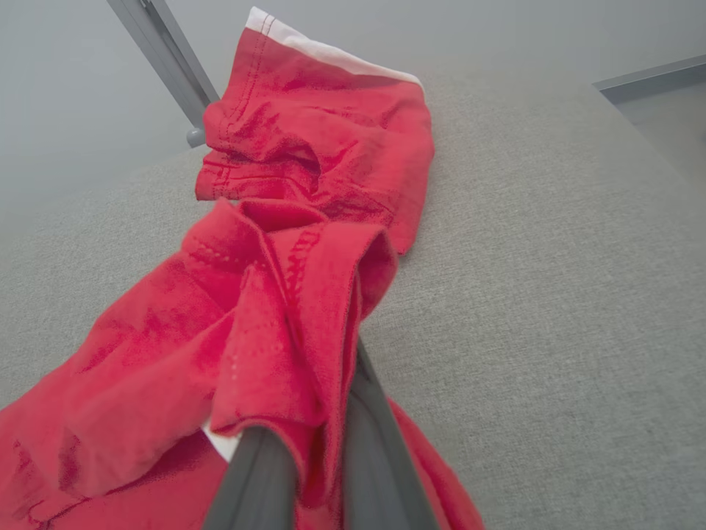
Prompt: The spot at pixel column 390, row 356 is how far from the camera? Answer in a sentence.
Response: The spot at pixel column 390, row 356 is at a depth of 0.195 m.

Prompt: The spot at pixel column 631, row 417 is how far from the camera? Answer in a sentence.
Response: The spot at pixel column 631, row 417 is at a depth of 0.158 m.

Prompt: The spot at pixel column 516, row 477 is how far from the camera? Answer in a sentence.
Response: The spot at pixel column 516, row 477 is at a depth of 0.157 m.

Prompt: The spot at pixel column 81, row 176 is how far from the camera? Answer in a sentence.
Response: The spot at pixel column 81, row 176 is at a depth of 0.665 m.

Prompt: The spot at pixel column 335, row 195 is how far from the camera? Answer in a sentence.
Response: The spot at pixel column 335, row 195 is at a depth of 0.207 m.

